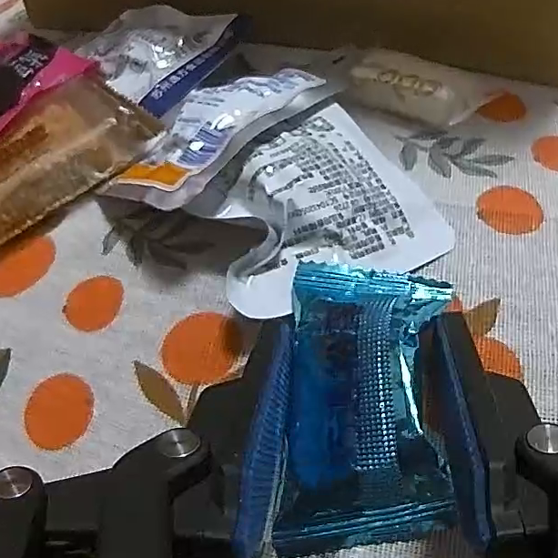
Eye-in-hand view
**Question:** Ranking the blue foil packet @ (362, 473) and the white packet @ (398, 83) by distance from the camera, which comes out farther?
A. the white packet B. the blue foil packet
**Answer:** A

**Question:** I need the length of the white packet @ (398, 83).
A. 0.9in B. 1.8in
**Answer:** B

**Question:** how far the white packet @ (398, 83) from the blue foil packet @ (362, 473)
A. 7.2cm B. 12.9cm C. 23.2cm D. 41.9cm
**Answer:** B

